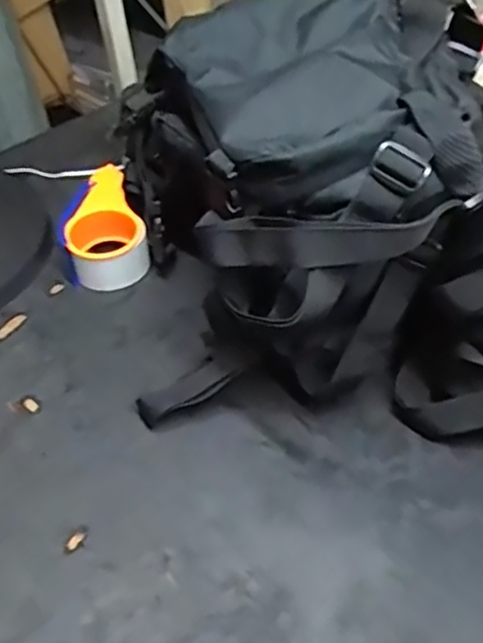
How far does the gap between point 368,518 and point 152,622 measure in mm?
165

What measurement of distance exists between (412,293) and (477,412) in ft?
0.341

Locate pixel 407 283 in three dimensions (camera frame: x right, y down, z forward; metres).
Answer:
(0.125, -0.029, 0.488)

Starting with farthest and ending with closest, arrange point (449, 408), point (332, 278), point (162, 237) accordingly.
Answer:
point (162, 237) > point (449, 408) > point (332, 278)

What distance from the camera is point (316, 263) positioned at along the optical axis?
1.378 feet

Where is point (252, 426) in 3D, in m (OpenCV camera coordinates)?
(0.009, 0.087, 0.550)

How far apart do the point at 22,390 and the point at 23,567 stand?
0.562 feet

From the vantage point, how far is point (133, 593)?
17.91 inches

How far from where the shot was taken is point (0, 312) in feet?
2.206

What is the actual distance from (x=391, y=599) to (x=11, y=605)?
0.842 feet

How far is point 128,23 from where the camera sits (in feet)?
4.501

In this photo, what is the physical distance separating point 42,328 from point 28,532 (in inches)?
9.13

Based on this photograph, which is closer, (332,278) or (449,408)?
(332,278)

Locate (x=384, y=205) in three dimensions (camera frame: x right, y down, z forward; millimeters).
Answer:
(88, -72, 396)

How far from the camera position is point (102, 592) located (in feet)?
1.498

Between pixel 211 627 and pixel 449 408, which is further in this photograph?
pixel 449 408

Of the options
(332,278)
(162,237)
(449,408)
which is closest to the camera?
(332,278)

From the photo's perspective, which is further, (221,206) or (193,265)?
(193,265)

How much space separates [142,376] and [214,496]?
14.5 cm

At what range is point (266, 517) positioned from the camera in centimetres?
48.8

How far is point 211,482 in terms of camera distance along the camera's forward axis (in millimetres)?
516

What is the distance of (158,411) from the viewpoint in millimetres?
539

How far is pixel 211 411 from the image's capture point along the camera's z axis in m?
0.564
